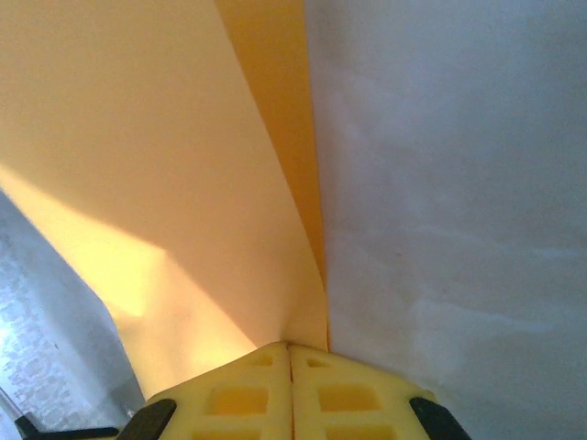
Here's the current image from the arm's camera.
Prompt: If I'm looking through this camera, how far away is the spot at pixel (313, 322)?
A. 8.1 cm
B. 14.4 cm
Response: A.

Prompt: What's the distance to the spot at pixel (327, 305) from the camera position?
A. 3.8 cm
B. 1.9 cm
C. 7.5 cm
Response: C.

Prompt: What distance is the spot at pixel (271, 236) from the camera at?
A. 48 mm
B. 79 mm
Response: B.

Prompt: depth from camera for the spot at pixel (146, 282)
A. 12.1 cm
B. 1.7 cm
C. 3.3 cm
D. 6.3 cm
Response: A.

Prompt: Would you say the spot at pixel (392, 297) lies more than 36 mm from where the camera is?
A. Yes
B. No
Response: A.

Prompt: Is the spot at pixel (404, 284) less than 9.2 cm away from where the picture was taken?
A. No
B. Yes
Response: B.

